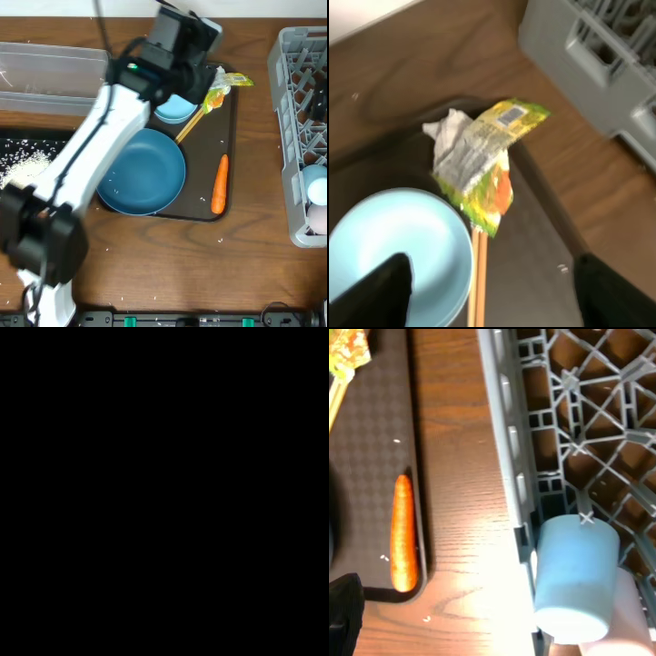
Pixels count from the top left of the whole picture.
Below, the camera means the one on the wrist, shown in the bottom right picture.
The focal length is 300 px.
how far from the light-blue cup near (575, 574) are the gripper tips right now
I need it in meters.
Close to 0.144 meters.

